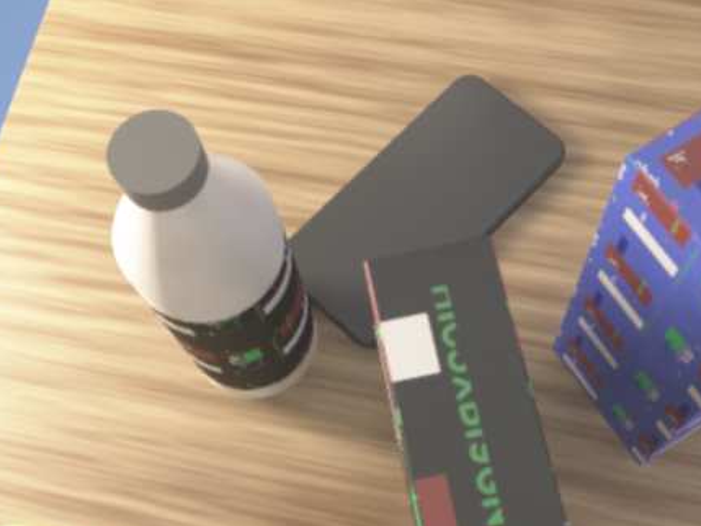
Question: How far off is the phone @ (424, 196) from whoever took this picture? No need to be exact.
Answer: Around 500 mm

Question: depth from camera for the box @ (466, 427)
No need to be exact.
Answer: Around 278 mm

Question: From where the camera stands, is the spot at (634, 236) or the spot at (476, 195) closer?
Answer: The spot at (634, 236)

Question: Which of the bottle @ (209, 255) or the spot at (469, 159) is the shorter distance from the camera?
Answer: The bottle @ (209, 255)

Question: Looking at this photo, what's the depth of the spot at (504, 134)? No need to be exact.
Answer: Around 510 mm

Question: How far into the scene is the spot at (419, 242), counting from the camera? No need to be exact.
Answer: Around 491 mm

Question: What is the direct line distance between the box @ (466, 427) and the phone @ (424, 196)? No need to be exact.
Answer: Around 236 mm

